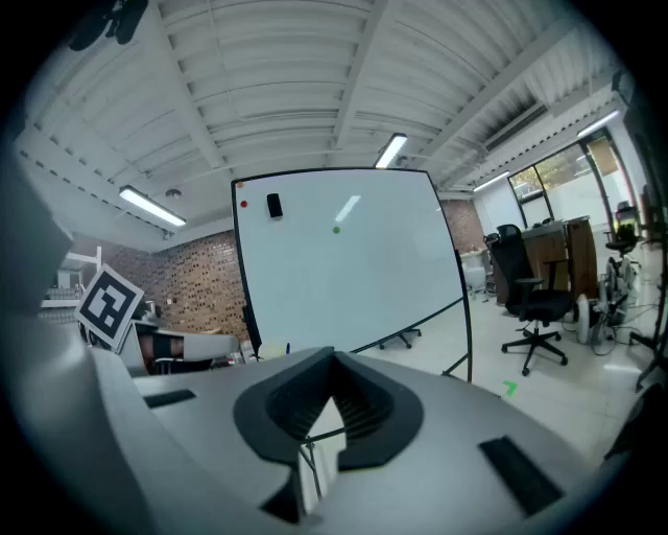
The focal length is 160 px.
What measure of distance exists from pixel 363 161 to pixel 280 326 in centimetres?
280.4

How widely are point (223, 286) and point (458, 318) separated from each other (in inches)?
169.69

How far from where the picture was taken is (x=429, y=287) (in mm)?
826

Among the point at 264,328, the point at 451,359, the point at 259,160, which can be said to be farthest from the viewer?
the point at 259,160

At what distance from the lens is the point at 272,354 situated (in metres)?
0.521

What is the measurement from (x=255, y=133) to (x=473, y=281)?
5.024m

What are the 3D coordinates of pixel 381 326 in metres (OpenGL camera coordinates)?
(0.240, -0.307, -0.732)

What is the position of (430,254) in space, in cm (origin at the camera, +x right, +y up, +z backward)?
(58.2, 6.0, -85.4)

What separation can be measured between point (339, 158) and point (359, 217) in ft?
6.772

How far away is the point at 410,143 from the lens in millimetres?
2125

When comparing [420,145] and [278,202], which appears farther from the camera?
[420,145]

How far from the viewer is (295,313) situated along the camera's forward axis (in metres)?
0.649

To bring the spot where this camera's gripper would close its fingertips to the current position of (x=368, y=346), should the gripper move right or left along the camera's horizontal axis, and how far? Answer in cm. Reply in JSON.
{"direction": "right", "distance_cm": 18.2}

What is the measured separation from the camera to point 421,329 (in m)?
2.369

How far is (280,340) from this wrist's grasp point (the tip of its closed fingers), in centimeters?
62.0

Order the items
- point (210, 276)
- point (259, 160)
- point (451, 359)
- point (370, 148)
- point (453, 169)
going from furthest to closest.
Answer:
point (453, 169)
point (210, 276)
point (370, 148)
point (259, 160)
point (451, 359)

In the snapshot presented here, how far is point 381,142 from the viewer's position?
203.6 centimetres

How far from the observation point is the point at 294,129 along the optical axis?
1561 mm

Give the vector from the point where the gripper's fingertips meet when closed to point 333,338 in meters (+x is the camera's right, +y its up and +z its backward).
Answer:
(0.010, -0.278, -0.566)

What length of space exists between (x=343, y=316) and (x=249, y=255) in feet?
1.616

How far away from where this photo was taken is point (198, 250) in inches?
100.24

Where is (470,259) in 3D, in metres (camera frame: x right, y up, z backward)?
(3.653, 0.127, -3.423)

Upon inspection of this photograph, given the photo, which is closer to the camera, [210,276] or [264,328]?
[264,328]

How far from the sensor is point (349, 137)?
6.071 ft

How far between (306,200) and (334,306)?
51.3 centimetres

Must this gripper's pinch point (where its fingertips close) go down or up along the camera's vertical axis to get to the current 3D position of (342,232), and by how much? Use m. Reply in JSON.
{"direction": "up", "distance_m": 0.205}
